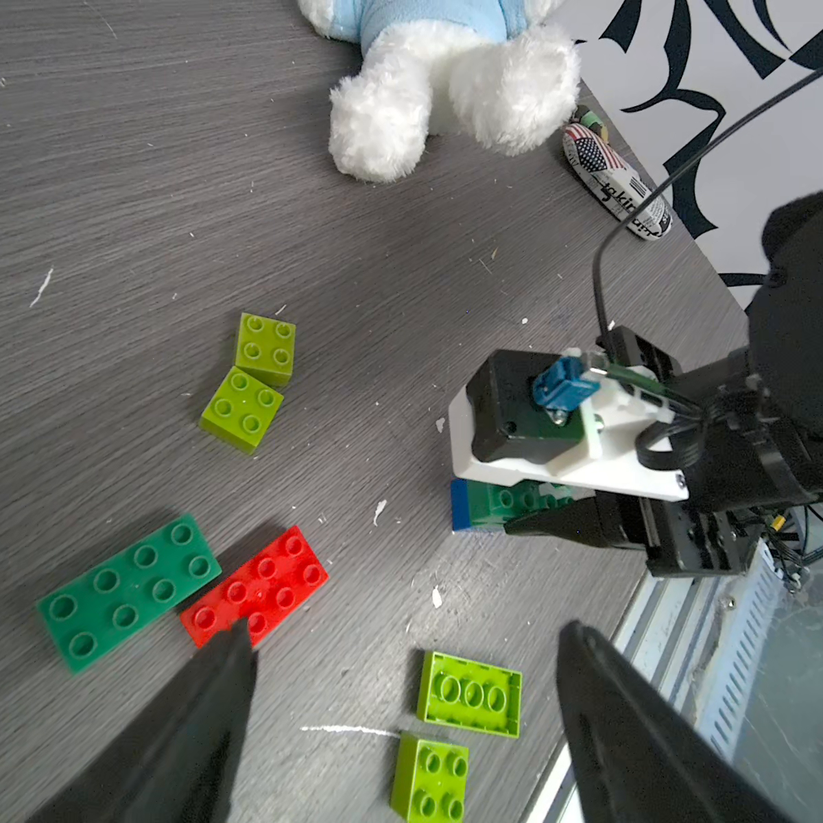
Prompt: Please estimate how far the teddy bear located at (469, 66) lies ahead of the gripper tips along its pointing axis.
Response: 333 millimetres.

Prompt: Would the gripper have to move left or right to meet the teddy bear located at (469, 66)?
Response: Right.

